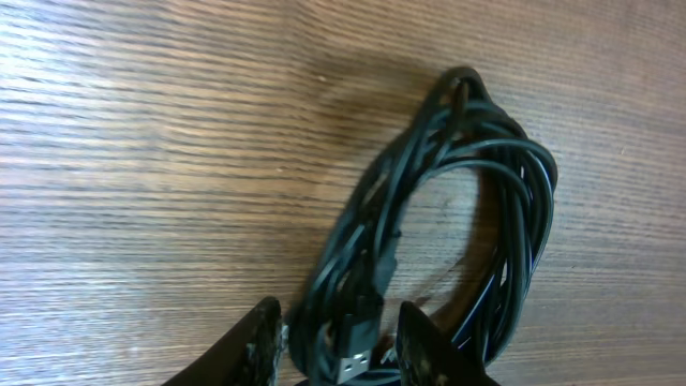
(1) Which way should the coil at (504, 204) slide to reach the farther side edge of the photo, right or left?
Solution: Left.
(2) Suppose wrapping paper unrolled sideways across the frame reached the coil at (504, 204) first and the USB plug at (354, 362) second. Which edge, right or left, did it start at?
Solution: Right.
